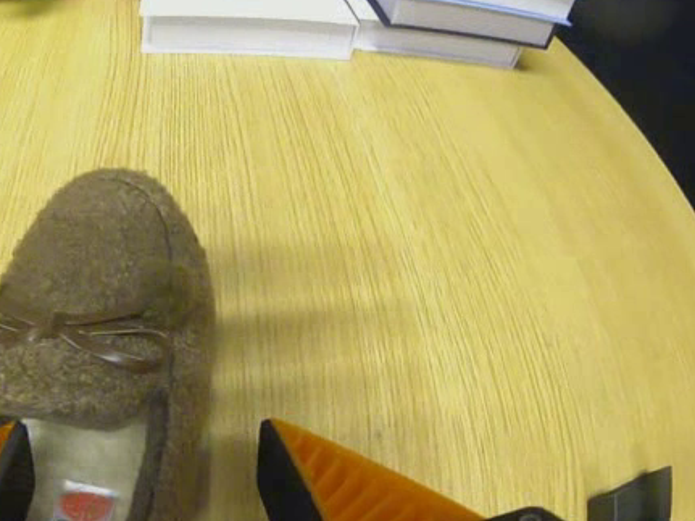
Query: Range to the spot at (420, 208)? Roughly is fine.
Result: Around 13 inches
Query: how far away is the spot at (371, 212) from the camera in this shot
Roughly is fine.
Result: Around 12 inches
Query: Camera distance of the spot at (252, 79)? Roughly is fine.
Result: Around 14 inches
Query: Between the spot at (413, 466) and the spot at (215, 8), what's closest to the camera?
Result: The spot at (413, 466)
